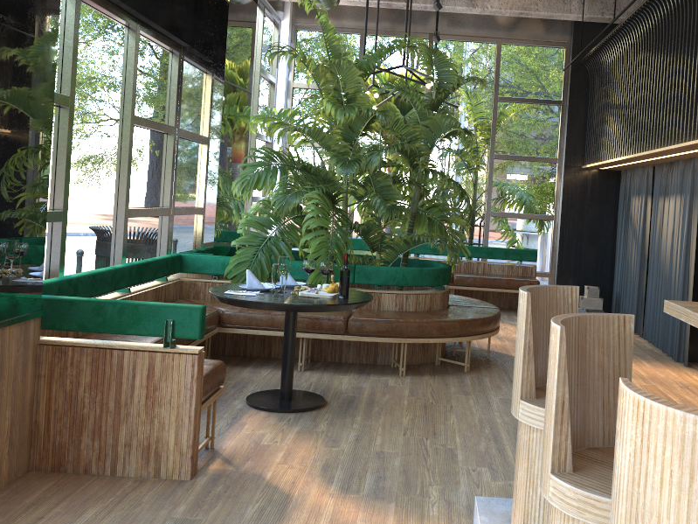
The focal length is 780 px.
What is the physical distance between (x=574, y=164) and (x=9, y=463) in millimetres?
8387

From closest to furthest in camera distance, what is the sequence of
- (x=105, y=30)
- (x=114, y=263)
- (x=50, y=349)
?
(x=50, y=349), (x=105, y=30), (x=114, y=263)

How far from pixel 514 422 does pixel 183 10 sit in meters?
4.22

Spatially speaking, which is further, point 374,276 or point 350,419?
point 374,276

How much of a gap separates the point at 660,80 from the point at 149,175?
4673 millimetres

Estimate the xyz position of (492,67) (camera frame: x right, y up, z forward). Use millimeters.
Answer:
(2013, 2741, 10683)

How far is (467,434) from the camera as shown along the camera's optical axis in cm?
486

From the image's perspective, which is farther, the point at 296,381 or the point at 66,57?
the point at 296,381

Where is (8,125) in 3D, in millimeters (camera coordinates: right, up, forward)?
(-1479, 600, 3540)

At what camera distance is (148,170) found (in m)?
6.48

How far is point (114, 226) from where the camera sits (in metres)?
5.90

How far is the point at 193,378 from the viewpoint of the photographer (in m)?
3.93

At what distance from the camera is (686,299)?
24.2 ft

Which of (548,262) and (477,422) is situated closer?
(477,422)

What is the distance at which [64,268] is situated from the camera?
505 cm

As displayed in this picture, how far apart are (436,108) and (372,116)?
72cm

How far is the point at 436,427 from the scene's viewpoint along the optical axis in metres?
4.99

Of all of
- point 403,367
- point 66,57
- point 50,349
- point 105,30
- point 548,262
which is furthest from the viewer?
point 548,262

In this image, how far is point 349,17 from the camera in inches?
423

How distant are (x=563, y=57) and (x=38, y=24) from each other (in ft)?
27.5

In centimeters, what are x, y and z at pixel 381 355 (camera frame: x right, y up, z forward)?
(29, -80, 676)

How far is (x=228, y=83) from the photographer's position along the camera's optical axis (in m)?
6.95

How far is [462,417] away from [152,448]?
6.96 feet
